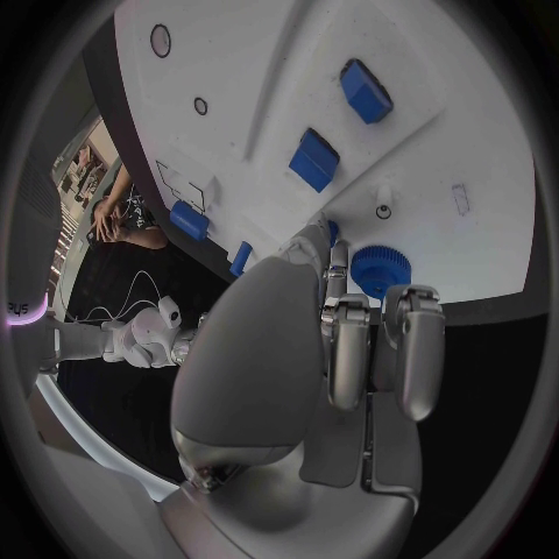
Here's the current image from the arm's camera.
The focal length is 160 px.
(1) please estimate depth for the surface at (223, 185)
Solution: 15.3 centimetres
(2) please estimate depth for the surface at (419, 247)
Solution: 10.3 centimetres
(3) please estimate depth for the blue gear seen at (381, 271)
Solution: 13.2 centimetres
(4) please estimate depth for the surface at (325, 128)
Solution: 6.7 centimetres
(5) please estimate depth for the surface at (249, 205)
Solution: 16.3 centimetres
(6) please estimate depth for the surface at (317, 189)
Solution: 8.0 centimetres
